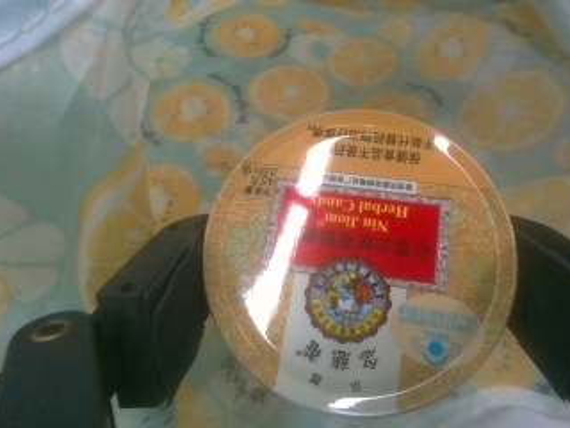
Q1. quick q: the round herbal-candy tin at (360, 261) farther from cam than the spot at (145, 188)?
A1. No

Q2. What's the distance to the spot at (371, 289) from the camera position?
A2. About 0.073m

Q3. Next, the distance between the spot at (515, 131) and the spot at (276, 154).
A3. About 0.196m

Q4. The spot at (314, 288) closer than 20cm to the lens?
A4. Yes

